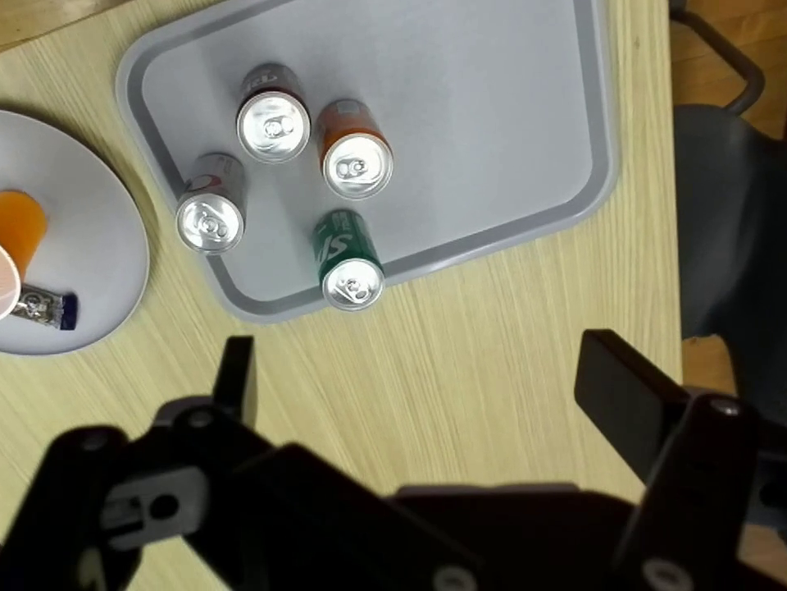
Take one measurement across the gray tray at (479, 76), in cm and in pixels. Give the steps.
Actual size ~ 41.4 cm
Edge pixels: (159, 191), (608, 45)
Apparent size = sqrt((608 - 159)**2 + (191 - 45)**2) = 472 px
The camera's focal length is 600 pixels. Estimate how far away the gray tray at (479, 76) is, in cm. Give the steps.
Depth = focal length * actual size / apparent size = 600 * 41.4 / 472 = 52.6 cm
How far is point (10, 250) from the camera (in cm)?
48.9
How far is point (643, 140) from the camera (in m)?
0.571
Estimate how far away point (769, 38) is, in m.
1.235
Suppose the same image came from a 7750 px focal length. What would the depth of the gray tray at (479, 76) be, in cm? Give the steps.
Depth = focal length * actual size / apparent size = 7750 * 41.4 / 472 = 679.8 cm
